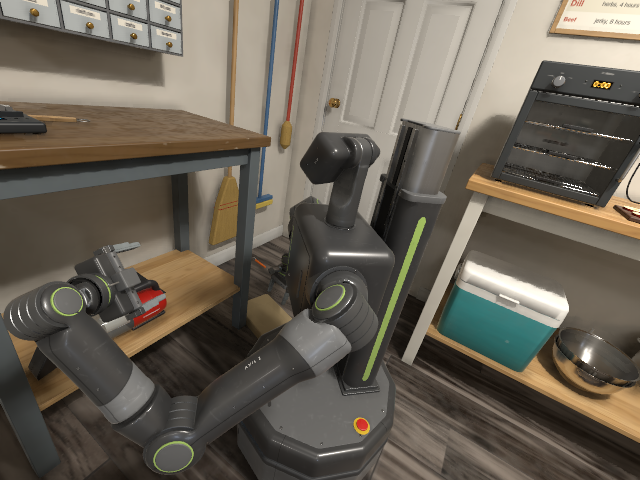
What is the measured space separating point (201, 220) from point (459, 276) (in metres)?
1.31

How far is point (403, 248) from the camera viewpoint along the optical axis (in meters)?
0.70

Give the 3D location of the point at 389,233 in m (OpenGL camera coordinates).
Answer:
(0.166, 0.016, -0.710)

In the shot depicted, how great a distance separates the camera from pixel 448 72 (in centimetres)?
148.6

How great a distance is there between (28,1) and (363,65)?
1.42 metres

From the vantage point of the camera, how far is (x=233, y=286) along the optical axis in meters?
1.31

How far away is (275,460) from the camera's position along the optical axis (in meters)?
0.80

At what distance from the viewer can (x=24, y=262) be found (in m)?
1.02

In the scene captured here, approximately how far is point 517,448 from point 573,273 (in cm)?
85.7

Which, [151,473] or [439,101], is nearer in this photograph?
[151,473]

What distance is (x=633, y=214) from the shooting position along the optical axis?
0.90m

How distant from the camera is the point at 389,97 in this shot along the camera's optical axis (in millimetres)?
1655

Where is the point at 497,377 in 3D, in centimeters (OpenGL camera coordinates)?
(86.6, -67.1, -144.6)

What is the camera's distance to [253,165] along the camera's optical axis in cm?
107.6

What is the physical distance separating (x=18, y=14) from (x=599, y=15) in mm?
1874

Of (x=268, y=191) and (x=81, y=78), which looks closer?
(x=81, y=78)

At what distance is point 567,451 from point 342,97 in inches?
78.45

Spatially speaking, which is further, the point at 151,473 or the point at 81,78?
the point at 81,78

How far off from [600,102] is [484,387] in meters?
1.20

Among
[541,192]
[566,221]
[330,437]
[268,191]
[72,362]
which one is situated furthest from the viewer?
[268,191]

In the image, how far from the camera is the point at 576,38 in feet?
3.95

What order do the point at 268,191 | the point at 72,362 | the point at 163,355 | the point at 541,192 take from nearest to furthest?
the point at 72,362 → the point at 541,192 → the point at 163,355 → the point at 268,191

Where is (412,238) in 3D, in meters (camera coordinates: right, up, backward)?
(0.217, 0.004, -0.696)
